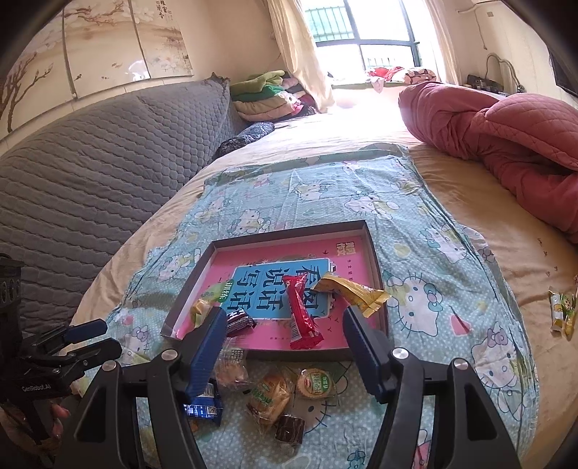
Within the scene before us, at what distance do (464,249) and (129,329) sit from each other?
0.604 metres

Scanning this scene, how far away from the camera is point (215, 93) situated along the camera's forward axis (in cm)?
128.5

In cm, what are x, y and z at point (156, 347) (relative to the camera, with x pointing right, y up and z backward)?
(-20.1, -14.8, -28.0)

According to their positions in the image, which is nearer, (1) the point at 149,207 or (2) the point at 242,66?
(1) the point at 149,207

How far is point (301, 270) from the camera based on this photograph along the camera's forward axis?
34.8 centimetres

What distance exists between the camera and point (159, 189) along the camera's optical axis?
0.806 m

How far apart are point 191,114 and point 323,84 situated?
1636mm

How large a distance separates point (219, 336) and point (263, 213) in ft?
1.454

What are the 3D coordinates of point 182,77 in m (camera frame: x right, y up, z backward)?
(-0.819, 1.395, -1.198)

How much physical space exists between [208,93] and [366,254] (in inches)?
62.33

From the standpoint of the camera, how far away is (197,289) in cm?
36.9

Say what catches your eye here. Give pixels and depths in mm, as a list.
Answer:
- shallow rectangular cardboard tray (376, 267): 288 mm
- glossy red wrapper (302, 314): 251 mm

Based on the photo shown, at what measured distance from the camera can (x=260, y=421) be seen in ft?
0.537

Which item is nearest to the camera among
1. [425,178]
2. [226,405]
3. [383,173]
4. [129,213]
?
[226,405]

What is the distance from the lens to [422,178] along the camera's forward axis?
1.502 ft

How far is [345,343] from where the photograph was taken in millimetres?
232

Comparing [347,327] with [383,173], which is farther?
[383,173]

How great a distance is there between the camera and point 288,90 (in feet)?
5.637
